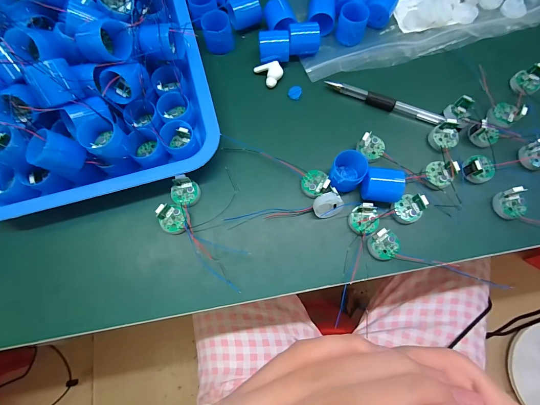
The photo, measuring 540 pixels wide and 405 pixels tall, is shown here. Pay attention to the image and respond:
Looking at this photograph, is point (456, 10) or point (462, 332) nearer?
point (456, 10)

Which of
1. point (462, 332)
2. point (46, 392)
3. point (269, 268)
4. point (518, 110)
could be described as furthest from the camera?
point (46, 392)

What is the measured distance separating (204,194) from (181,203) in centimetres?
2.3

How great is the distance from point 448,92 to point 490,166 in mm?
87

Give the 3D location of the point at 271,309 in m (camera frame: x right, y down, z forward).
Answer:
(0.003, 0.167, 0.452)

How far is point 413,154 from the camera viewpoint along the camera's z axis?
0.290m

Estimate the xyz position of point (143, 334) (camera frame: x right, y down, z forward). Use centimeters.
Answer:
(-43.3, 45.4, 99.9)

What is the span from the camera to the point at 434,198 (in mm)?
269

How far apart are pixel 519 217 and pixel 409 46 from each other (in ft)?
0.671

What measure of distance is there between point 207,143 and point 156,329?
0.973 metres

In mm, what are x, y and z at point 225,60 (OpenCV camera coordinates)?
(-49, -156, 319)

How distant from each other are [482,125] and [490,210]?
80mm

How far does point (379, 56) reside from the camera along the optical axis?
313 millimetres

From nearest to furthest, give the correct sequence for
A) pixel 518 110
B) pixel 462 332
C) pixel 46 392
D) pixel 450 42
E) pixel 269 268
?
pixel 269 268 → pixel 518 110 → pixel 450 42 → pixel 462 332 → pixel 46 392

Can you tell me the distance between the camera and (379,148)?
27.6 cm

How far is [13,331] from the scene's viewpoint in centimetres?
29.2

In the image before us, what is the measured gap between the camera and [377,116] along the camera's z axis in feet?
0.976

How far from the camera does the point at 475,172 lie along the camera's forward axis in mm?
265

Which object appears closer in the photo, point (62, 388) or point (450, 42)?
point (450, 42)

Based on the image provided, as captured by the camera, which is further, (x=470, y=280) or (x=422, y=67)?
(x=470, y=280)

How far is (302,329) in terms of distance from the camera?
0.464 meters

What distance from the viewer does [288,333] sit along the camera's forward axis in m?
0.447

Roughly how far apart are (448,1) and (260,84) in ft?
0.754
